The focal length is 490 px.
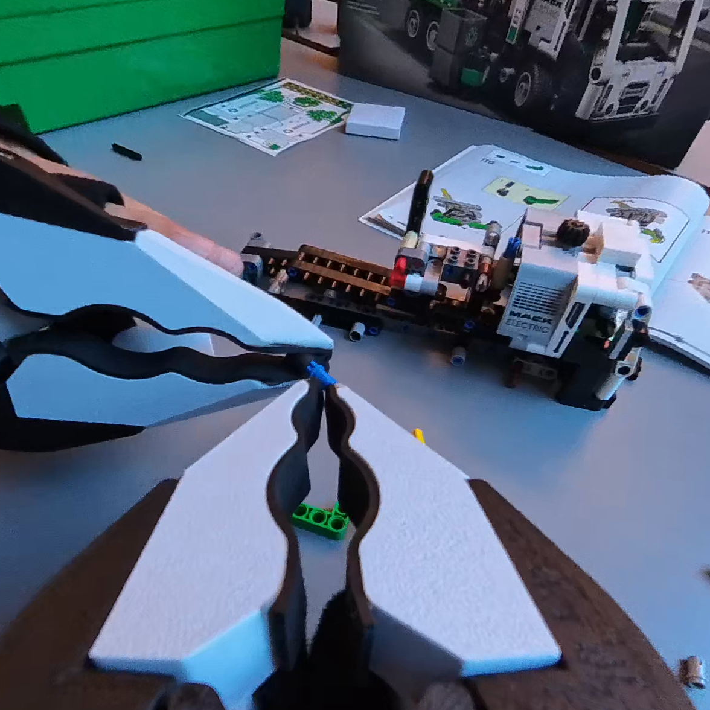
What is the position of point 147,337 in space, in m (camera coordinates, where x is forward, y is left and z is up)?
(0.179, 0.077, 0.004)

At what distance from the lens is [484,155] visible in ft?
1.515

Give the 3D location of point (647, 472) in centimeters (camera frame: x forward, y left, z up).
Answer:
(22.5, -13.3, -5.8)

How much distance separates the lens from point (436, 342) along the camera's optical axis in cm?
27.9

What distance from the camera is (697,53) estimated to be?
1.424ft

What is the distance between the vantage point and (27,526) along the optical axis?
0.176 m

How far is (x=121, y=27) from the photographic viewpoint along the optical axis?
43.3 centimetres

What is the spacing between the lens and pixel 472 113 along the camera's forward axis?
0.540m

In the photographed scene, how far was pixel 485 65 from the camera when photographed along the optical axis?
0.514 meters

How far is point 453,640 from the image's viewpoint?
6.1 centimetres

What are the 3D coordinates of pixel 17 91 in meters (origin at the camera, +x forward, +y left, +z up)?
(0.401, 0.263, 0.194)

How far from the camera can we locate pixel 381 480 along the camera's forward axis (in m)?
0.093

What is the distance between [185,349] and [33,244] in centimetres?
5.0
